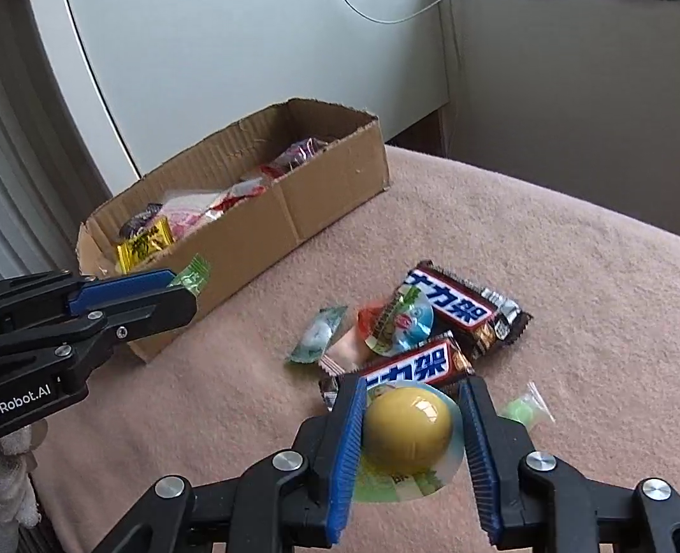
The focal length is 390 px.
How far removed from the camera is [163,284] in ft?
0.61

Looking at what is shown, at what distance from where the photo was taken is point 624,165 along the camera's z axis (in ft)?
1.80

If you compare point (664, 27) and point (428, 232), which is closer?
point (428, 232)

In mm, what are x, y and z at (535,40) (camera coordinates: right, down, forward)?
(323, -423, 537)

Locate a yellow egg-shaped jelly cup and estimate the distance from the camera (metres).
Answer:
(408, 428), 0.101 metres

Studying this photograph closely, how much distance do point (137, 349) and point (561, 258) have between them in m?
0.30

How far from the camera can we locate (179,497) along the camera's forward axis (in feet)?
0.22

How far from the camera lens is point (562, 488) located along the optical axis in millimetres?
59

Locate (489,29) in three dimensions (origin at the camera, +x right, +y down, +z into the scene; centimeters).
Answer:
(25.5, -46.7, 58.8)

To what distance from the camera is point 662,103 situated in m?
0.42

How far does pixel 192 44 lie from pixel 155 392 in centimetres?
38.3

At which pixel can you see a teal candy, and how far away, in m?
(317, 334), 0.230 m

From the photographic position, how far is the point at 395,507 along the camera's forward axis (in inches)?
6.03

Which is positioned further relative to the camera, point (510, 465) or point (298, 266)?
point (298, 266)

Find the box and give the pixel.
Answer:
(292, 210)

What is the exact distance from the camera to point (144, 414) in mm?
225

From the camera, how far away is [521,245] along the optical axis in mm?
245

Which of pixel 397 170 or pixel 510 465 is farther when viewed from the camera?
pixel 397 170

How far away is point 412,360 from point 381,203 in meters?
0.17

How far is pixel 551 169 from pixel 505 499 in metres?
0.78
